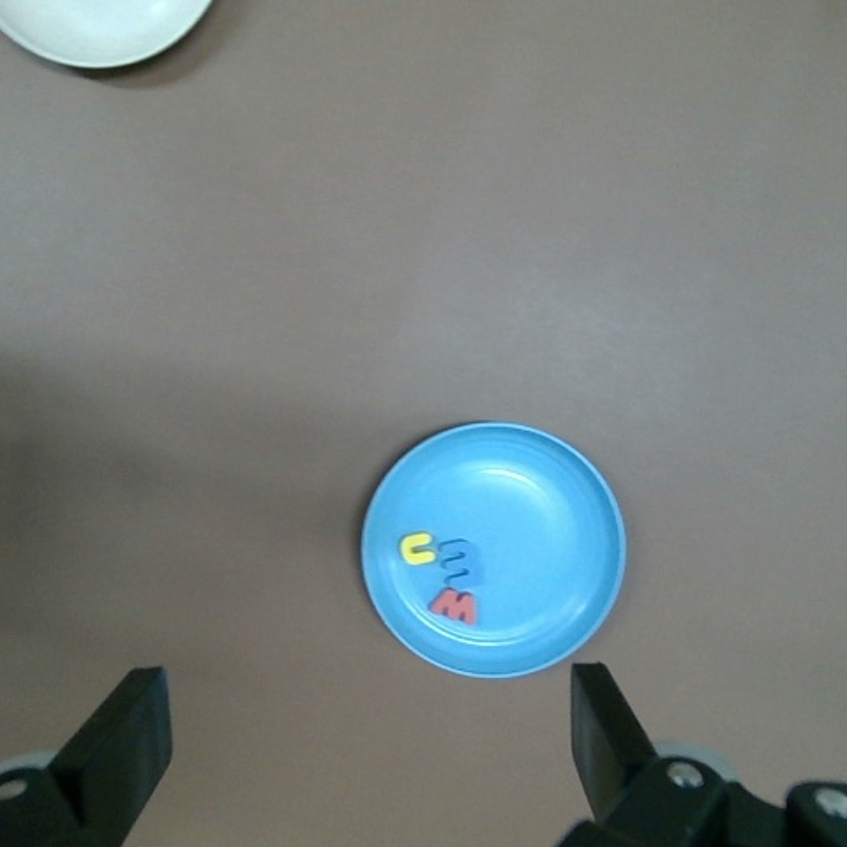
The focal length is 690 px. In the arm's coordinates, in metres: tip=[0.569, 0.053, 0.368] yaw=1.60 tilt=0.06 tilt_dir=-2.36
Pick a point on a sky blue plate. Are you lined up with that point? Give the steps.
Sky blue plate: at (493, 533)
Spot straight below the gripper: (417, 469)
Error right in the picture ≈ 0.058 m
Error up in the picture ≈ -0.052 m
Picture right, in the arm's axes = (cos(yaw), sin(yaw)) = (cos(1.60), sin(1.60)) = (-0.029, 1.000)
Picture up, in the arm's axes = (-sin(yaw), cos(yaw)) = (-1.000, -0.029)
Move = error right × picture right + error up × picture up = 0.058 × (-0.029, 1.000) + (-0.052) × (-1.000, -0.029) = (0.050, 0.060) m
Target = tip + move = (0.569, 0.053) + (0.050, 0.060) = (0.619, 0.113) m
Length of the move = √(0.050² + 0.060²) = 0.078 m
Lined up (within 0.02 m)? 0.078 ≥ 0.02, so no
